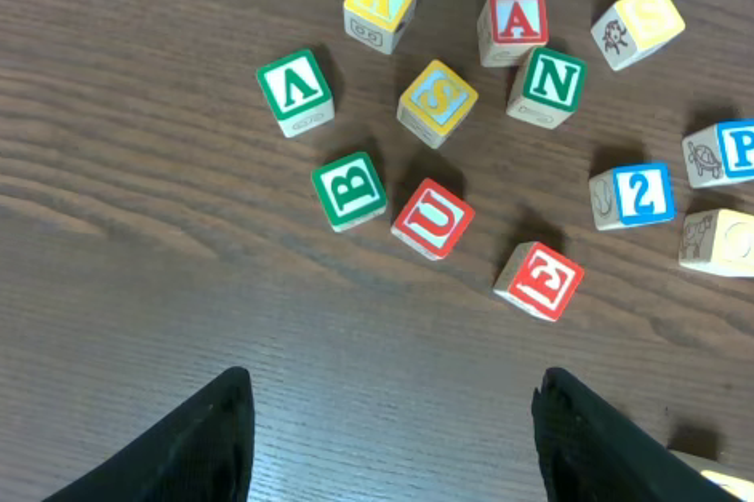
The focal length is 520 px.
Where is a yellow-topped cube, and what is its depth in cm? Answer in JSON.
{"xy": [729, 237], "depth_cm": 26.2}
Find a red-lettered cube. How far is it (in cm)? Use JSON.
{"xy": [540, 277], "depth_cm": 25.5}
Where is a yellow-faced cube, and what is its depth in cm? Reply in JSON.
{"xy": [437, 101], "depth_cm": 26.3}
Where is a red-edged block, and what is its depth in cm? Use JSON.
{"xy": [437, 215], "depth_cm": 25.6}
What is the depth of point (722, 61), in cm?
30.7
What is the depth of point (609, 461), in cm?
6.5
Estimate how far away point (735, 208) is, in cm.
29.6
